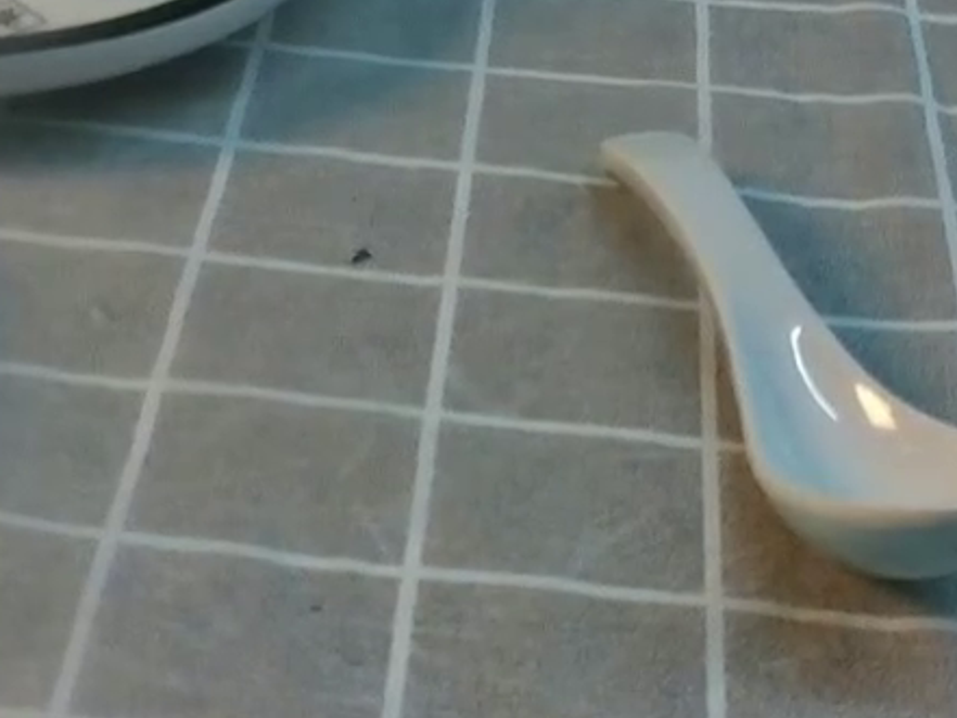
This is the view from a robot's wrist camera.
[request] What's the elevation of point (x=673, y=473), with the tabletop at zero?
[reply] approx. 0.0 centimeters
